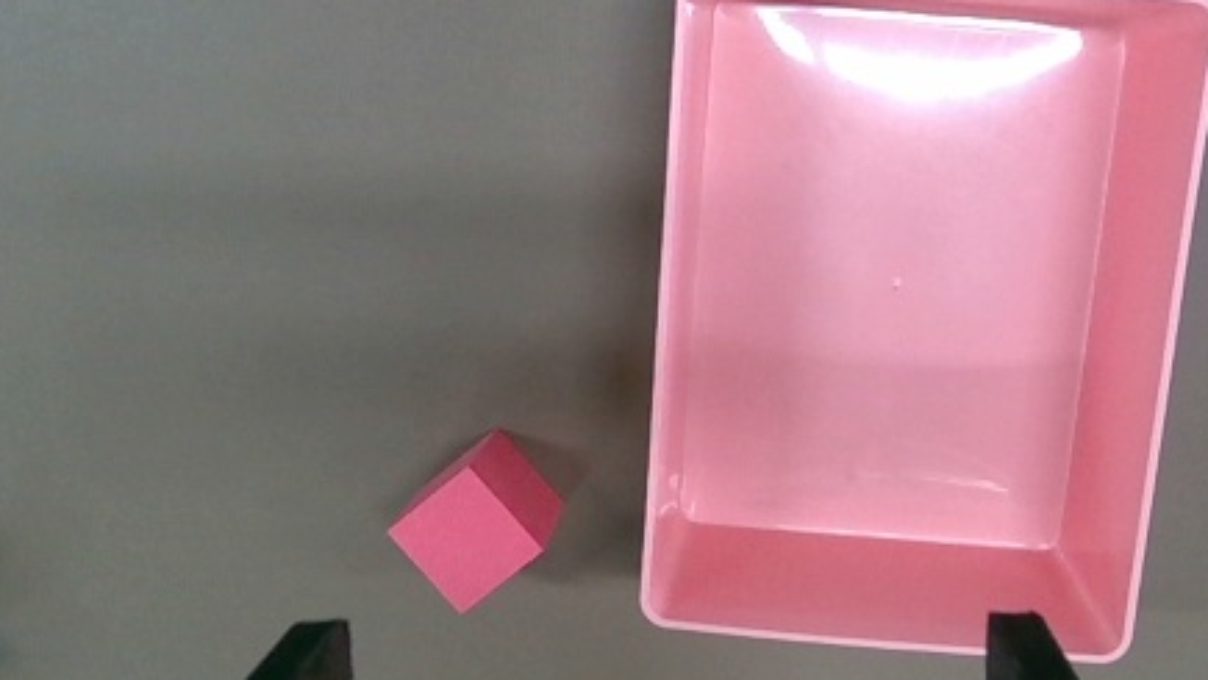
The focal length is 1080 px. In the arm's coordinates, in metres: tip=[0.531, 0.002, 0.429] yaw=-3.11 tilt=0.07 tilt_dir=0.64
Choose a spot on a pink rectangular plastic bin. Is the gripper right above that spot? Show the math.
Pink rectangular plastic bin: pixel (937, 170)
Where the gripper would land: (759, 229)
Error right in the picture ≈ 0.096 m
Error up in the picture ≈ 0.032 m
Picture right, in the arm's axes = (cos(yaw), sin(yaw)) = (cos(-3.11), sin(-3.11)) = (-1.000, -0.032)
Picture up, in the arm's axes = (-sin(yaw), cos(yaw)) = (0.032, -1.000)
Move = error right * picture right + error up * picture up = 0.096 * (-1.000, -0.032) + 0.032 * (0.032, -1.000) = (-0.095, -0.035) m
Goal = tip + move = (0.531, 0.002) + (-0.095, -0.035) = (0.436, -0.033) m
Distance to move = sqrt((-0.095)^2 + (-0.035)^2) = 0.101 m
Lined up (within 0.02 m)? 0.101 >= 0.02, so no
